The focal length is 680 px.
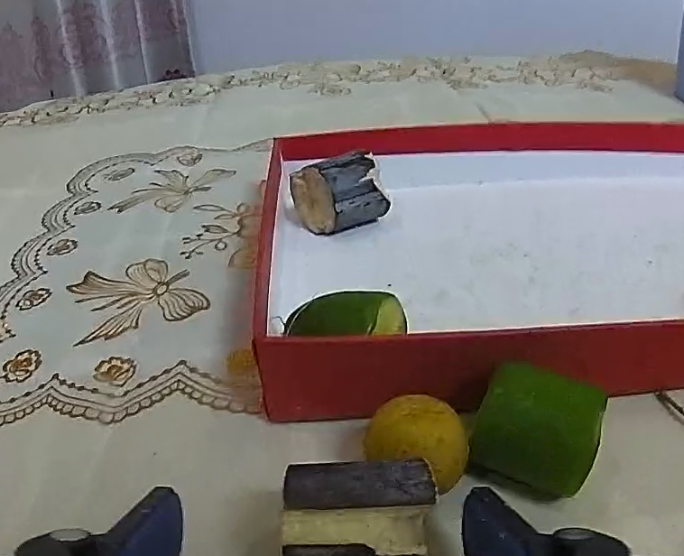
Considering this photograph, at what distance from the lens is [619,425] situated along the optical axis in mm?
203

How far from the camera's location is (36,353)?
25.7cm

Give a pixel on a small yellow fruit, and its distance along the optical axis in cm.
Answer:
(415, 438), 17.6 cm

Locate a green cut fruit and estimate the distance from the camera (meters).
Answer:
[347, 315], 0.214 meters

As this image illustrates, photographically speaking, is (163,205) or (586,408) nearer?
(586,408)

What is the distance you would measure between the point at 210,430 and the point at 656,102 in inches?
19.54

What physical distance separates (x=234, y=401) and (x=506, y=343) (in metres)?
0.093

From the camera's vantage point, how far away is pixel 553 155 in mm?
364

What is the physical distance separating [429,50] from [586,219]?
995 mm

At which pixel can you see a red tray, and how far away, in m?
[428, 363], 0.199 m

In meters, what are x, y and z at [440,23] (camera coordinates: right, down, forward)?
(0.187, -0.482, 1.209)

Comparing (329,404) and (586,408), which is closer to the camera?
(586,408)

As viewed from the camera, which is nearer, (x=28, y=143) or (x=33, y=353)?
(x=33, y=353)

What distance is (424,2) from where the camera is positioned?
1193 mm

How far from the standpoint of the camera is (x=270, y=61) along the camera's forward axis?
1.313 meters

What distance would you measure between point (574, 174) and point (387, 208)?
0.121 m

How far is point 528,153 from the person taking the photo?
36.3cm

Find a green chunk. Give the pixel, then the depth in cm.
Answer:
[537, 429], 17.4 cm

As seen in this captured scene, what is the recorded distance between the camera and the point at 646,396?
21.4 centimetres

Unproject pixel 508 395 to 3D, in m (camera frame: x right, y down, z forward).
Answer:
(0.046, 0.032, 0.180)

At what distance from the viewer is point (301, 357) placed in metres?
0.200
